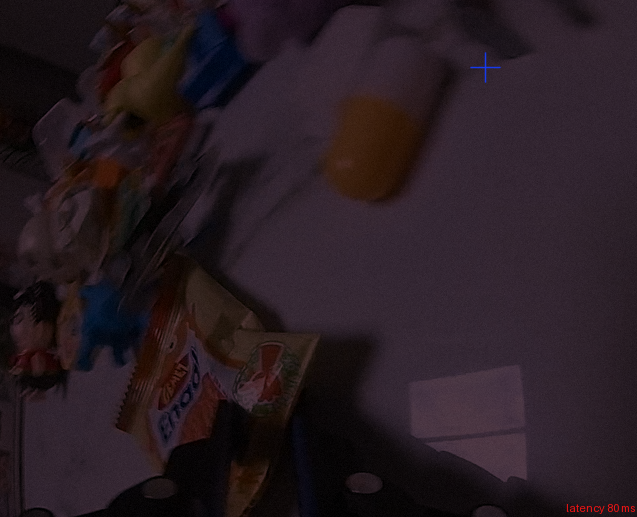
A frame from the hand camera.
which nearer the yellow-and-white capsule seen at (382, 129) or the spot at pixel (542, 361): The spot at pixel (542, 361).
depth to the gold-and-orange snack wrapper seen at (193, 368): 15.1 cm.
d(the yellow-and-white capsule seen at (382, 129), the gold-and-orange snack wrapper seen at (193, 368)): 11.2 cm.
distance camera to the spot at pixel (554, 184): 10.0 cm.
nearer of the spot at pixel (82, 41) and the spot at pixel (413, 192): The spot at pixel (413, 192).
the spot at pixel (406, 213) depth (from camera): 12.8 cm.
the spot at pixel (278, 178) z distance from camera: 17.4 cm.
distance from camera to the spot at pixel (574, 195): 9.5 cm.
